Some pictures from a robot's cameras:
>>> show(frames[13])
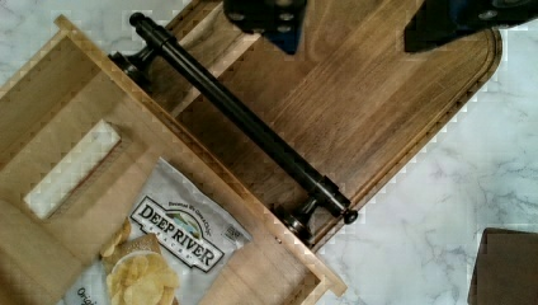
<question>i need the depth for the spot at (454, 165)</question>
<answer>Approx. 0.447 meters</answer>
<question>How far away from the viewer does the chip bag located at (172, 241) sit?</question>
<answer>Approx. 0.390 meters</answer>
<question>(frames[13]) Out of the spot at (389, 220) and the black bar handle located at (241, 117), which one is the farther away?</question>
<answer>The spot at (389, 220)</answer>
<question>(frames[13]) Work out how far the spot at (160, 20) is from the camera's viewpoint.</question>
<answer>Approx. 0.496 meters</answer>
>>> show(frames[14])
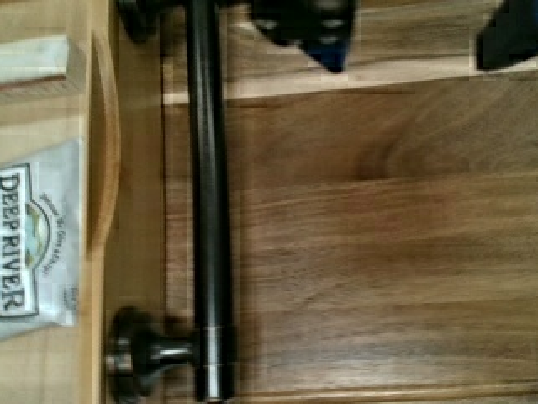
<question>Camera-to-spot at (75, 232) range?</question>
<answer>Approx. 0.340 meters</answer>
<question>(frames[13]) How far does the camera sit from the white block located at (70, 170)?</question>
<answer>Approx. 0.400 meters</answer>
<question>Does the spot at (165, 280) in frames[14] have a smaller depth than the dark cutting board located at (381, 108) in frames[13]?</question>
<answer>Yes</answer>
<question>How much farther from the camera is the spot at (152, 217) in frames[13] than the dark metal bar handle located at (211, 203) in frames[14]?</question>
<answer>0.100 meters</answer>
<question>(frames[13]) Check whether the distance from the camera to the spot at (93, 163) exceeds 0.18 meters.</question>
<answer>Yes</answer>
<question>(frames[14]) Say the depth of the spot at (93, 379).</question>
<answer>Approx. 0.253 meters</answer>
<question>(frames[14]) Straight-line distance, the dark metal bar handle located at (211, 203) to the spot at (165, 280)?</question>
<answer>Approx. 0.090 meters</answer>
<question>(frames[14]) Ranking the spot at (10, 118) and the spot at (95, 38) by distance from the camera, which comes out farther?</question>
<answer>The spot at (10, 118)</answer>
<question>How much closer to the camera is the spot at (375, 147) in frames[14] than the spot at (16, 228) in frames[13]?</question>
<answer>0.063 meters</answer>
